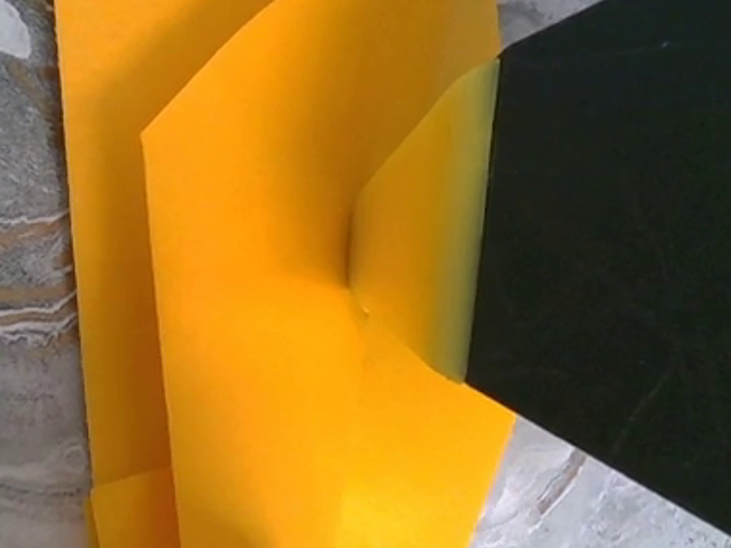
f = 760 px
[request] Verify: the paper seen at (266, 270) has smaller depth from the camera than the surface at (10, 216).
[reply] no
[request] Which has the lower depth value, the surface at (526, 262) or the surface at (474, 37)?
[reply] the surface at (526, 262)
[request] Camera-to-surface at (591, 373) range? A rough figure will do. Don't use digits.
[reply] seventy-three millimetres
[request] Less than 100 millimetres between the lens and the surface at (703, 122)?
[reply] yes
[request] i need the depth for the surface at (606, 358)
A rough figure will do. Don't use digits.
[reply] seventy-two millimetres
